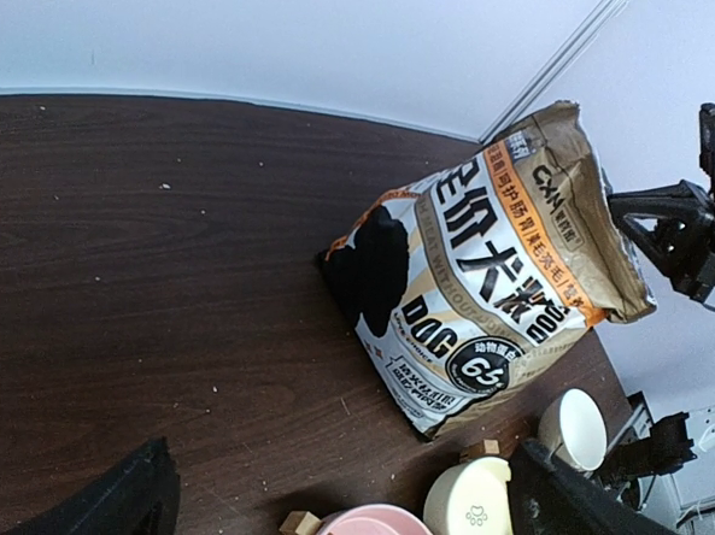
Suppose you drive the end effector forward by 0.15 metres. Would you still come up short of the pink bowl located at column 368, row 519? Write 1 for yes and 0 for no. 0
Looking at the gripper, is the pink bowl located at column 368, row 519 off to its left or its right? Pretty sure it's right.
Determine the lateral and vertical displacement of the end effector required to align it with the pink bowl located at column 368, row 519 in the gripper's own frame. Go 0.022 metres right and 0.239 metres down.
